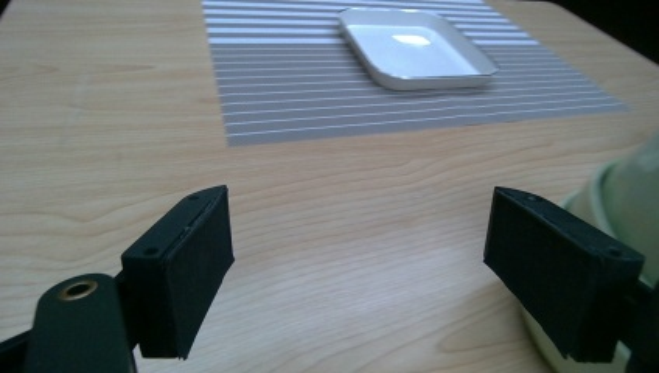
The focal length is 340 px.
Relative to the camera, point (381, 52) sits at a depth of 37.6 cm.
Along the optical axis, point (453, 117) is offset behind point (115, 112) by 6.9 cm.
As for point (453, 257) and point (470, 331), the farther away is point (453, 257).
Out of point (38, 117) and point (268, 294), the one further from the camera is point (38, 117).
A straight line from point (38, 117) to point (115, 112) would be 4.8 cm long.
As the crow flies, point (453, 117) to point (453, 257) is 15.5 cm.
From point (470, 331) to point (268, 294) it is 11.4 cm.
